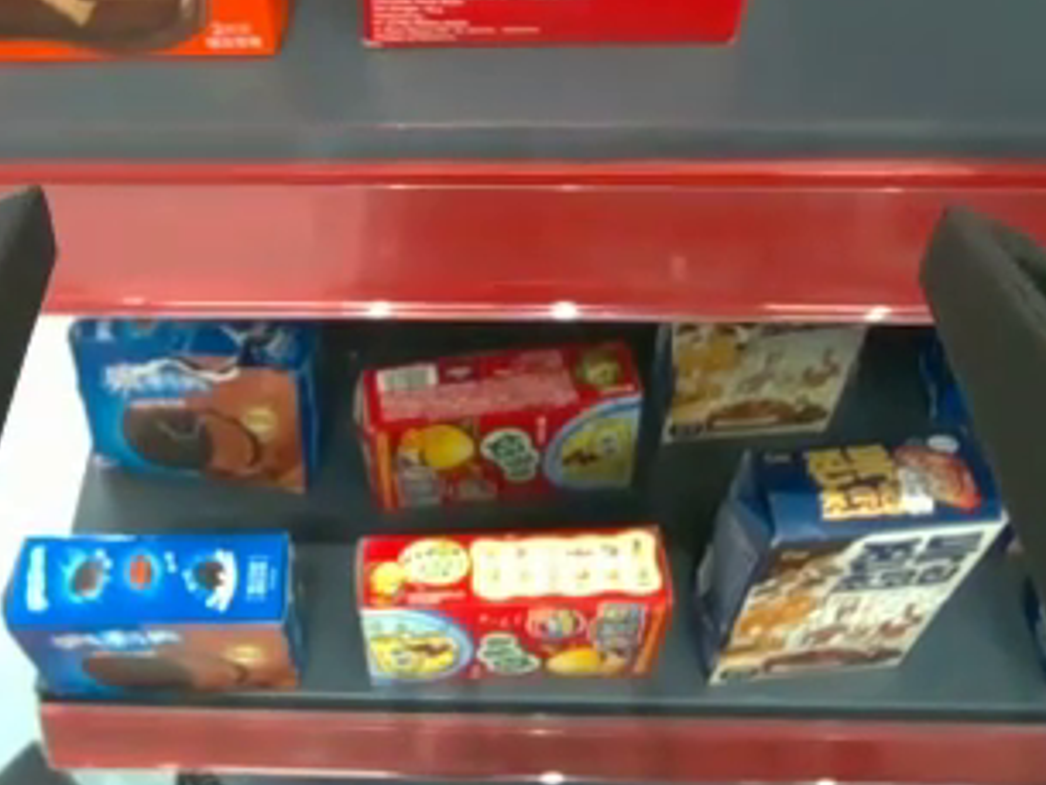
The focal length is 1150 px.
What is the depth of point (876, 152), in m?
0.27
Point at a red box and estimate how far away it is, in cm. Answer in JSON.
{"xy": [492, 601], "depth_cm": 52.4}
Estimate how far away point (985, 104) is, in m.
0.27
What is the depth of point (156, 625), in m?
0.53
